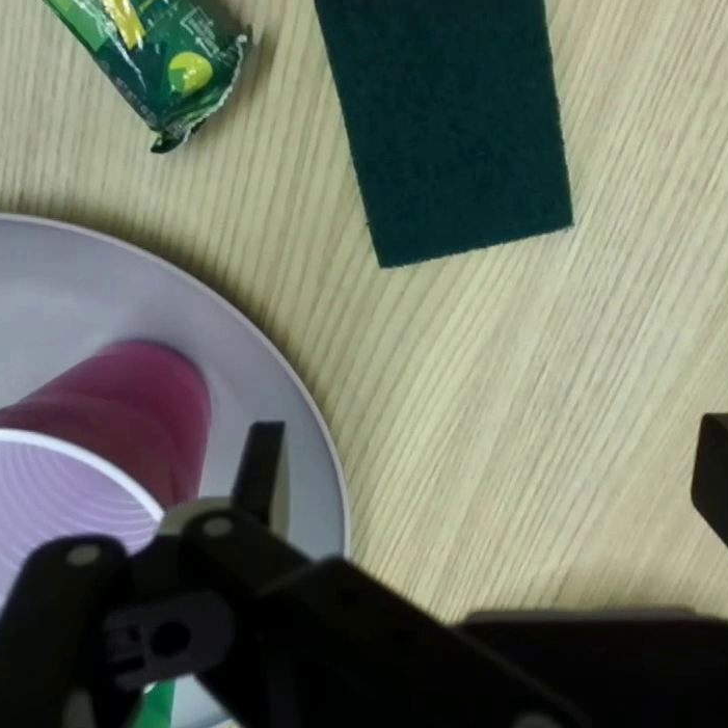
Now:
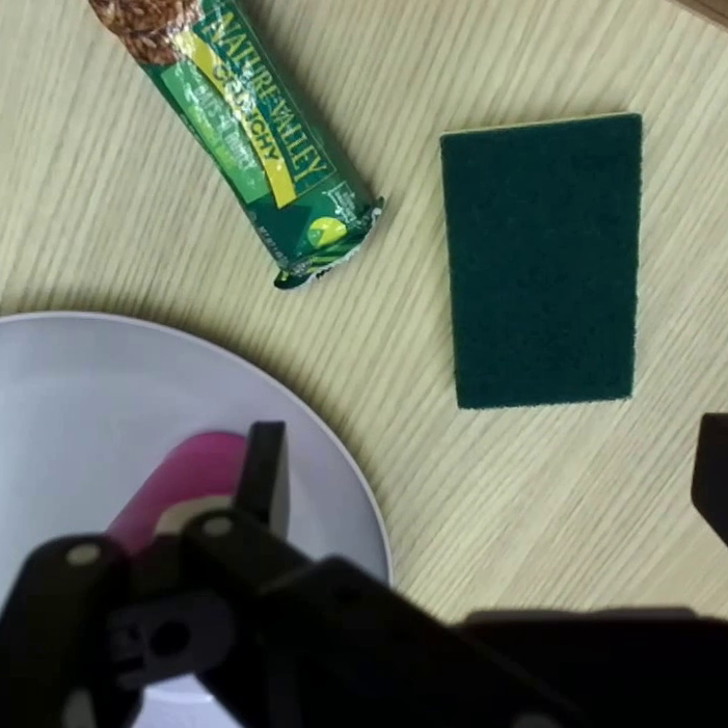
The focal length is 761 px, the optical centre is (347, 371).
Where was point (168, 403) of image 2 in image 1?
[66, 313]
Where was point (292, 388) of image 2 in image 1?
[199, 277]
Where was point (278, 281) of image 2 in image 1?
[155, 148]
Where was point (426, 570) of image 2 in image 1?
[385, 475]
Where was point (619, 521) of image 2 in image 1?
[591, 386]
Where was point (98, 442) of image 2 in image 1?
[0, 370]
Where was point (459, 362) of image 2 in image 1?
[370, 211]
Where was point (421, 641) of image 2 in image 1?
on the gripper
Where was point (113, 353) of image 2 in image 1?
out of view
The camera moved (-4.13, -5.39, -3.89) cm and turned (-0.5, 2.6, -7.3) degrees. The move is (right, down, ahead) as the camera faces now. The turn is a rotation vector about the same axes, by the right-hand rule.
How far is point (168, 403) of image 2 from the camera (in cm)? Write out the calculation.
Match in image 1: (66, 313)
Lens distortion: small
Without the rotation = (66, 313) rotated by (0.5, -2.6, 7.3) degrees = (36, 267)
Shift in y = 267 - 403 = -136 px
Pixels from centre = 267 - 371 = -104 px
Depth = (focal length * move down - pixels from centre * move ahead) / shift = (761 * (-5.39) - (-104) * (-3.89)) / (-136) = (-4101.79 - 404.56) / (-136) = -4506.35 / (-136) = 33.1 cm
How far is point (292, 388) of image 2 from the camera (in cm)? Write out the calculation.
Match in image 1: (199, 277)
Lens distortion: small
Without the rotation = (199, 277) rotated by (0.5, -2.6, 7.3) degrees = (176, 249)
Shift in y = 249 - 388 = -139 px
Pixels from centre = 249 - 371 = -122 px
Depth = (focal length * move down - pixels from centre * move ahead) / shift = (761 * (-5.39) - (-122) * (-3.89)) / (-139) = (-4101.79 - 474.58) / (-139) = -4576.37 / (-139) = 32.9 cm
